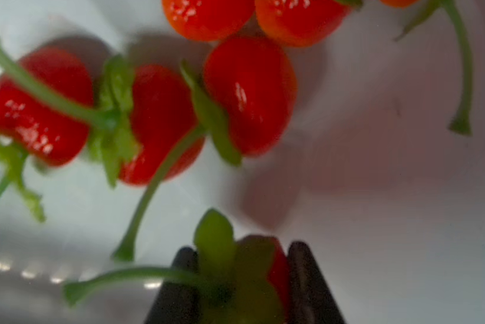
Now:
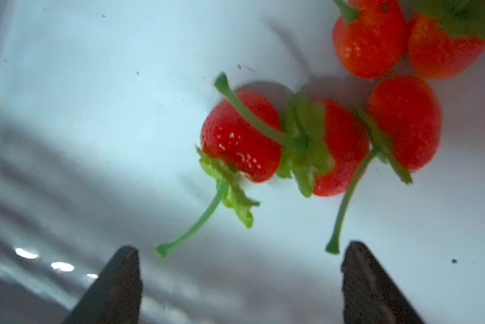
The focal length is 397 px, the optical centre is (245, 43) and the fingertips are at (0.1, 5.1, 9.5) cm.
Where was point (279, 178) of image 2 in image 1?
[82, 162]
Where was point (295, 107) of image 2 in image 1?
[110, 74]
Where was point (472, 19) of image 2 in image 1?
out of view
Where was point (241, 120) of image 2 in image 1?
[23, 90]
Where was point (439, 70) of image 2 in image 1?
[292, 35]
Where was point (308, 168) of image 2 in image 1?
[114, 153]
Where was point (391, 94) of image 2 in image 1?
[225, 63]
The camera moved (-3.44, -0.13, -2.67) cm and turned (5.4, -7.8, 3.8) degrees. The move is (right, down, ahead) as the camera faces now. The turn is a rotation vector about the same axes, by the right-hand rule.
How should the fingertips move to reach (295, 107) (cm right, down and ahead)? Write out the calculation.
Same point in image 1: (110, 74)
Lens distortion: small
Corrected for the turn = (110, 74) rotated by (-5.4, 7.8, -3.8) degrees = (170, 117)
Parallax in x = 170 - 295 = -125 px
Pixels from centre = 170 - 245 = -75 px
Depth = (focal length * move right - pixels from centre * move ahead) / parallax = (397 * (-3.44) - (-75) * (-2.67)) / (-125) = (-1365.68 - 200.25) / (-125) = -1565.93 / (-125) = 12.5 cm
Right of the camera = (x - centre x) * depth / focal length = (295 - 245) * 12.5 / 397 = 1.6 cm
Down from the camera = (y - centre y) * depth / focal length = (107 - 43) * 12.5 / 397 = 2.0 cm
Offset = (right, down, depth) - fingertips = (1.6, 2.0, 12.5) - (0.1, 5.1, 9.5) = (1.5, -3.1, 3.0) cm
Is that point where the fingertips would close? no
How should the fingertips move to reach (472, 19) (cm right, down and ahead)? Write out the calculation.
Same point in image 1: out of view, so can't triangulate
Depth: about 11.1 cm
Right of the camera = (x - centre x) * depth / focal length = (472 - 245) * 11.1 / 397 = 6.3 cm
Down from the camera = (y - centre y) * depth / focal length = (19 - 43) * 11.1 / 397 = -0.7 cm
Offset = (right, down, depth) - fingertips = (6.3, -0.7, 11.1) - (0.1, 5.1, 9.5) = (6.2, -5.8, 1.6) cm
Is that point where the fingertips would close? no
